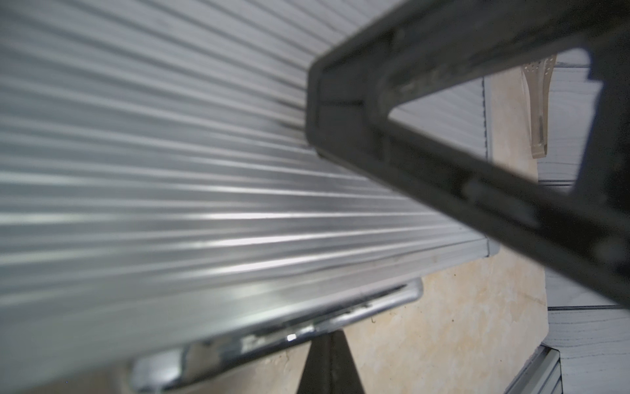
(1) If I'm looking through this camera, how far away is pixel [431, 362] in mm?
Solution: 180
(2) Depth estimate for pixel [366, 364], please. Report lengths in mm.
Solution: 138
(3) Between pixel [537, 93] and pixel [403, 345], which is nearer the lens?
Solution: pixel [403, 345]
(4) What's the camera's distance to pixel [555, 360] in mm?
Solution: 344
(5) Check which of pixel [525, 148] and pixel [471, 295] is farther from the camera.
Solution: pixel [525, 148]
